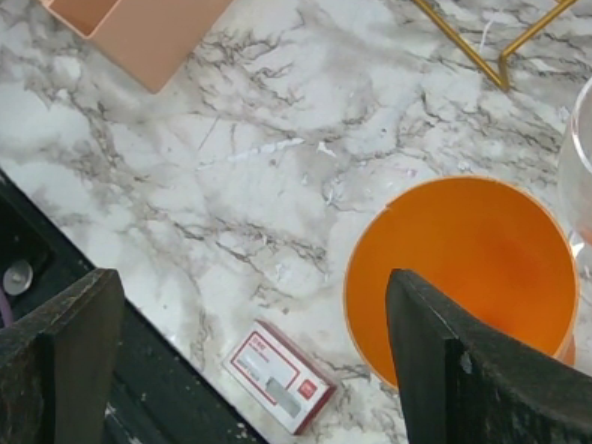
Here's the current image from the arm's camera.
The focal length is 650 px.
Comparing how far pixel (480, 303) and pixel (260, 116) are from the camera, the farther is pixel (260, 116).
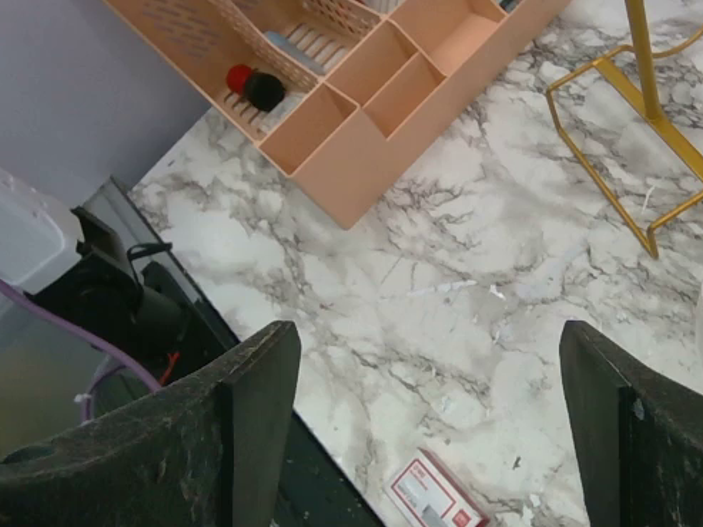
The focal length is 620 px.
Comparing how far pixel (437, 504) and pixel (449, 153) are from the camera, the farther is pixel (449, 153).
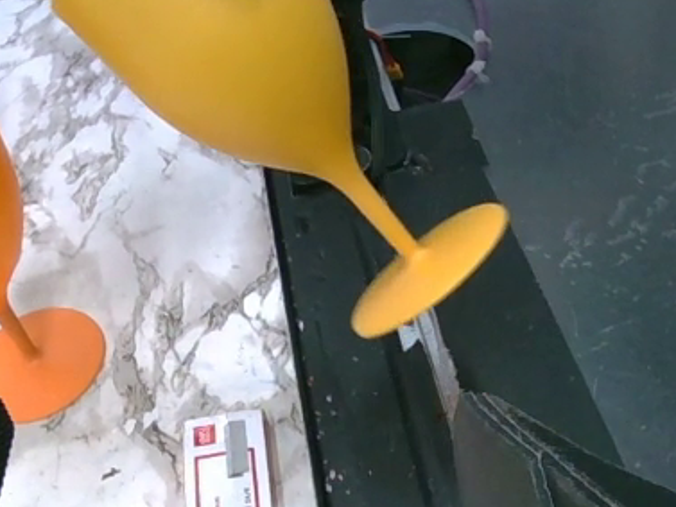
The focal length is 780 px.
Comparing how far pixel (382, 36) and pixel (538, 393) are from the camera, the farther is pixel (382, 36).
